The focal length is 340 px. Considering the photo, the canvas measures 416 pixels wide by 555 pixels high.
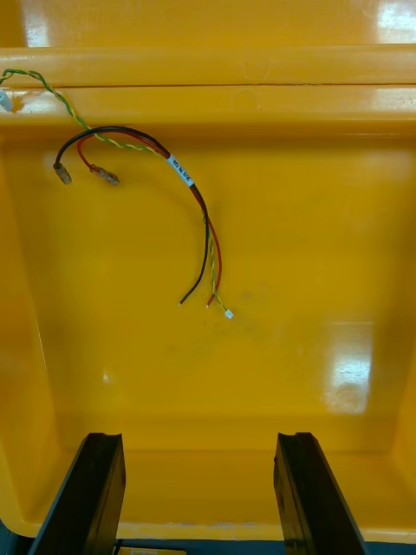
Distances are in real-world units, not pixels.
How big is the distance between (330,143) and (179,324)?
16.5 cm

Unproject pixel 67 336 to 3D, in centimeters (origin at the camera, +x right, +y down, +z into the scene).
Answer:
(-10.5, 4.7, 27.0)

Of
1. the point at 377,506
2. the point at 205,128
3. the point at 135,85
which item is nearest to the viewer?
the point at 135,85

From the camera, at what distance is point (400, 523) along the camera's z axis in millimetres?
256

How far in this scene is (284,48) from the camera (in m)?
0.15

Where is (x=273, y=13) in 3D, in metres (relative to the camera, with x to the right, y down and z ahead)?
(0.042, -0.152, 0.194)

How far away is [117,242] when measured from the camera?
9.55 inches

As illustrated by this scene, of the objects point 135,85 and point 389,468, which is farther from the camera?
point 389,468

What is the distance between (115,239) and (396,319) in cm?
22.1

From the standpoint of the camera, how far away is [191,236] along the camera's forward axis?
24.1 cm

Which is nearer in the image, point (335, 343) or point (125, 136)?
point (125, 136)

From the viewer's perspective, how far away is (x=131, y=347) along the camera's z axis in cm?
27.2

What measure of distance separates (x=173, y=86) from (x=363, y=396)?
0.905ft

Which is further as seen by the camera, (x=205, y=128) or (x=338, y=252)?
(x=338, y=252)

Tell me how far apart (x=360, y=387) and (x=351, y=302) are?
0.264 ft

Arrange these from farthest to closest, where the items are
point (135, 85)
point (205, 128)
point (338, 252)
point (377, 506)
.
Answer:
point (377, 506), point (338, 252), point (205, 128), point (135, 85)

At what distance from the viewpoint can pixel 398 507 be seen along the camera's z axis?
0.874 feet

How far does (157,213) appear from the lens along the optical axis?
0.23m

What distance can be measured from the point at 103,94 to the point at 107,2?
0.09m

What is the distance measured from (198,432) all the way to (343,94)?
0.27 m

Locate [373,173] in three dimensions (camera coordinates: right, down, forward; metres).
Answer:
(0.114, -0.069, 0.225)

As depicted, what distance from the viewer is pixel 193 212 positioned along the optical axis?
0.23m

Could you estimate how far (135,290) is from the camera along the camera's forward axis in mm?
255
